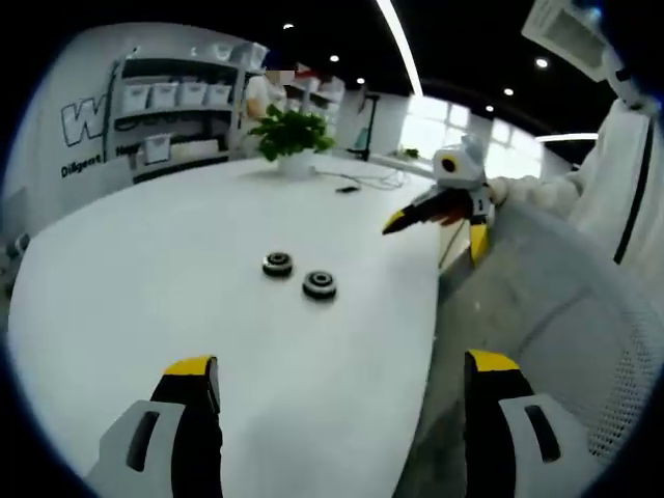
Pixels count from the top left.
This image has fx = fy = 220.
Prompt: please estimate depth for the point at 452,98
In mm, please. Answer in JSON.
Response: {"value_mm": 3509}

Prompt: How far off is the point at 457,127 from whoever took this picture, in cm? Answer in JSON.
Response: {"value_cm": 375.4}

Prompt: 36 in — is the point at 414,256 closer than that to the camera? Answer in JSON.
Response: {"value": true}

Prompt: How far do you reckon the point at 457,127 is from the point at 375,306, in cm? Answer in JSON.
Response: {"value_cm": 520.4}

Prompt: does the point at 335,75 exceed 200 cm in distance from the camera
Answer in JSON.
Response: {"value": true}

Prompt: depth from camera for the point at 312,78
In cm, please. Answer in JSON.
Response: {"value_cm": 270.8}

